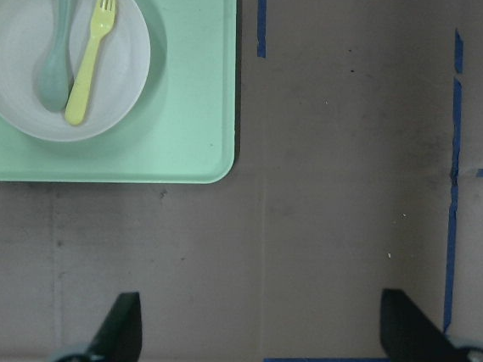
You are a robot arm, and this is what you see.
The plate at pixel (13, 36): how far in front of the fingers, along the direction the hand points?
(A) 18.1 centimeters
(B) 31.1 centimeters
(B) 31.1 centimeters
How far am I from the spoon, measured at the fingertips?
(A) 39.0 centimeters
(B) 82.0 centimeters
(A) 39.0 centimeters
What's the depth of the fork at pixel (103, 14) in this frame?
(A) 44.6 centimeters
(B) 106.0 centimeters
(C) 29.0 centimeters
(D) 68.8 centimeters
(A) 44.6 centimeters
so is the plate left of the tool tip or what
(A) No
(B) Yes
(B) Yes
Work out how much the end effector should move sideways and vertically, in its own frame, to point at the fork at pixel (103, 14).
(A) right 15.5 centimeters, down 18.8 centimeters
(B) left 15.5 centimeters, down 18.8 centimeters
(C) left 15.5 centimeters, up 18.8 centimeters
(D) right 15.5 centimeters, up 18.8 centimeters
(C) left 15.5 centimeters, up 18.8 centimeters
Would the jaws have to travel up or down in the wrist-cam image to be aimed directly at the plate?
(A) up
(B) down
(A) up
